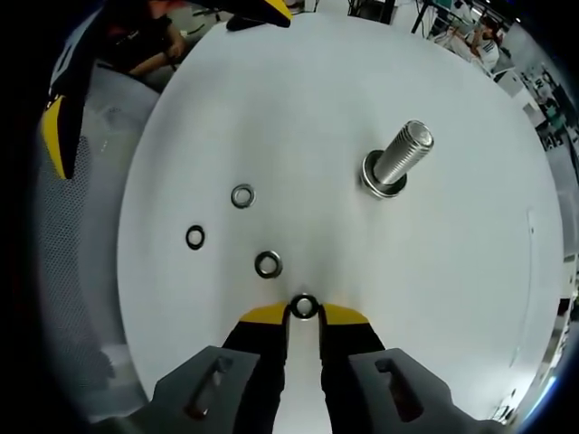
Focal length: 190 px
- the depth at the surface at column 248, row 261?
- 128 mm
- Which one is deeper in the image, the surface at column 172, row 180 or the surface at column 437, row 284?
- The surface at column 172, row 180
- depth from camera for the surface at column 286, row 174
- 139 mm
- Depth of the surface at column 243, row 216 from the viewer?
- 134 mm
